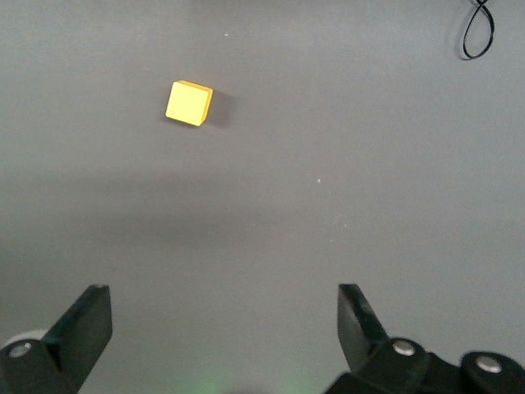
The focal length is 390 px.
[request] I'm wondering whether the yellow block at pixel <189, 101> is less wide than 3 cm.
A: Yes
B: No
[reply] B: No
